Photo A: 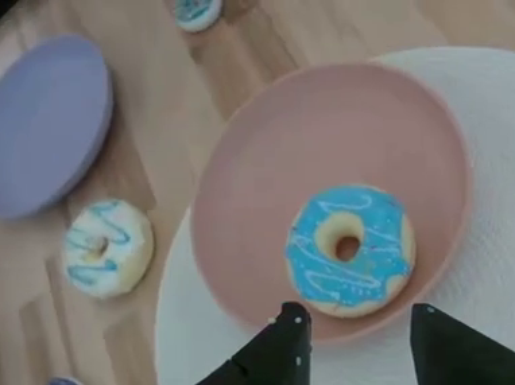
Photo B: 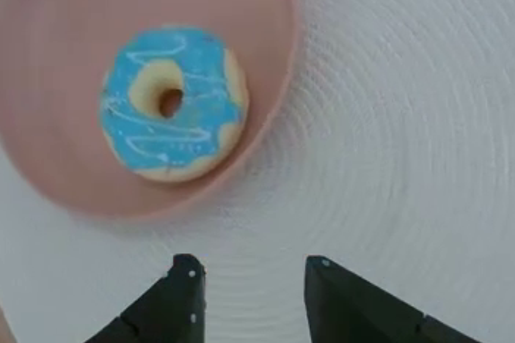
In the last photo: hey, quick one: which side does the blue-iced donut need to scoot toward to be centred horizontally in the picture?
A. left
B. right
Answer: B
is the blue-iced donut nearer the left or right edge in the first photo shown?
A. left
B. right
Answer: B
